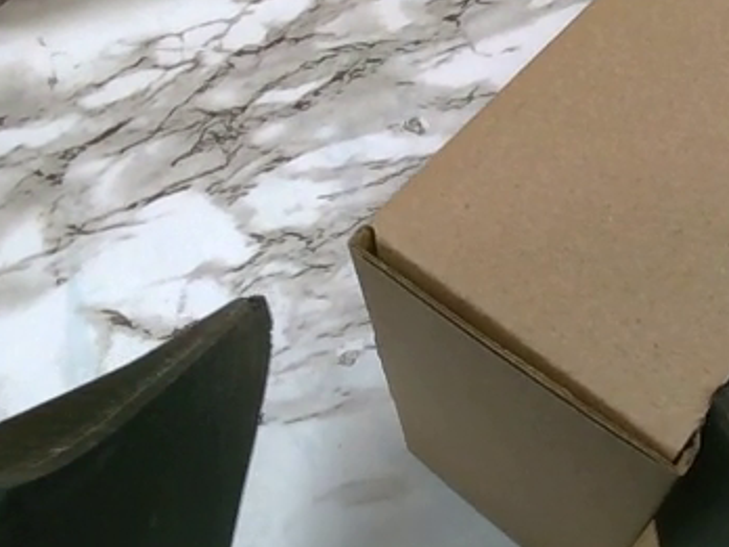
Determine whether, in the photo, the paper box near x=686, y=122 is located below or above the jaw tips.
above

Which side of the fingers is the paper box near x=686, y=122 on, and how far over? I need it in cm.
right 3.5

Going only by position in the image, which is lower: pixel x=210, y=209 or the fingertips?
the fingertips

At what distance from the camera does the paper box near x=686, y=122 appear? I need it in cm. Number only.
11.3

